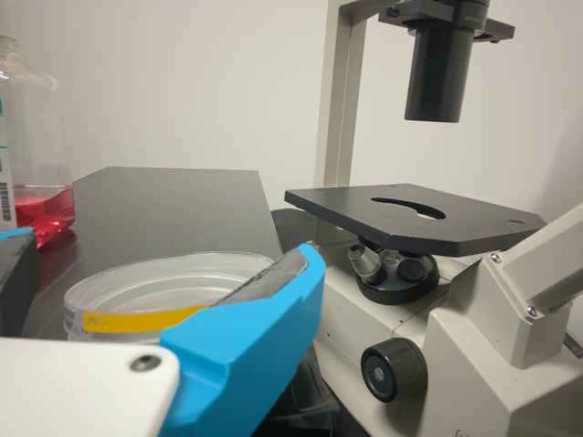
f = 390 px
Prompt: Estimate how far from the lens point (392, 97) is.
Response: around 86.9 centimeters

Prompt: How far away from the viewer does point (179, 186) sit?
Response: around 40.3 centimeters

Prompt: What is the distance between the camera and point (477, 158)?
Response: around 70.7 centimeters

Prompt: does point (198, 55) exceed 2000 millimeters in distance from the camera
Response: no

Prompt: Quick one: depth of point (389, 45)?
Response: around 84.5 centimeters

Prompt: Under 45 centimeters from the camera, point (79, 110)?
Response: no

